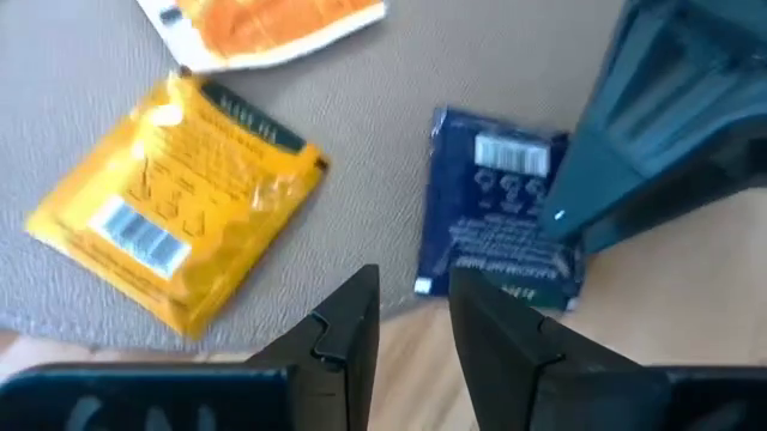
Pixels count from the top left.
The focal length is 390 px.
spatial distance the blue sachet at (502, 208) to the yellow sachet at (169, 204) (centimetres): 12.2
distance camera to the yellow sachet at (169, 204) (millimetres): 133
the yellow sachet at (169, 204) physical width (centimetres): 6.9
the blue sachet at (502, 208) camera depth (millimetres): 152
